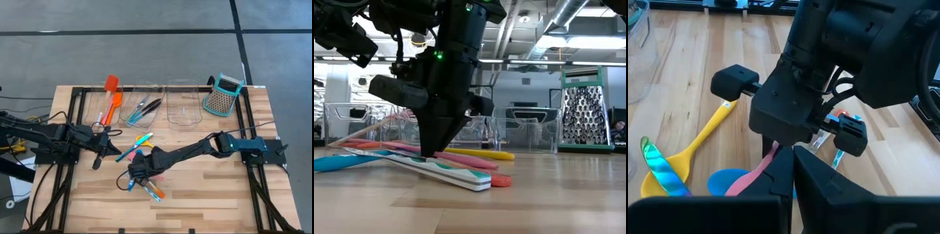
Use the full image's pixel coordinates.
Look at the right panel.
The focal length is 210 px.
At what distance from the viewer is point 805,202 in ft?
0.263

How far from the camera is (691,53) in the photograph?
0.436 metres

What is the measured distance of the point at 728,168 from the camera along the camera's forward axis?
0.900 feet

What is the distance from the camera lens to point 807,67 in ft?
0.659

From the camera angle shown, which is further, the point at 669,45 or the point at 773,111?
the point at 669,45

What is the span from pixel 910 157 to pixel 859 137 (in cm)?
16.5

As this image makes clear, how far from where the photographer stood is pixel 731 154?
289 millimetres

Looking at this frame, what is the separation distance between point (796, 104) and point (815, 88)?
0.087 feet

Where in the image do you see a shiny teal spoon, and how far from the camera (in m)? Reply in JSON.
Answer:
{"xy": [663, 172], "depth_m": 0.239}

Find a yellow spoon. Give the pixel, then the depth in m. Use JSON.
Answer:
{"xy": [702, 139], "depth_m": 0.291}

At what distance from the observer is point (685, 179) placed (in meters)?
0.247

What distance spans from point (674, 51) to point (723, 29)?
0.486 feet

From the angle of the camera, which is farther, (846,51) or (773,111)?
(773,111)

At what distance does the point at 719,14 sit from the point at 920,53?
573 millimetres

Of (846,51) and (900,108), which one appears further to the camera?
(900,108)

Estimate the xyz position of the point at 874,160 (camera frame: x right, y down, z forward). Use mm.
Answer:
(134, 64, 318)

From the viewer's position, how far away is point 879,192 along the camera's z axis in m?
0.283

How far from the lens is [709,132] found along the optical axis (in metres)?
0.302

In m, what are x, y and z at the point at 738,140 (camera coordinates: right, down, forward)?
(-0.068, 0.034, 0.307)
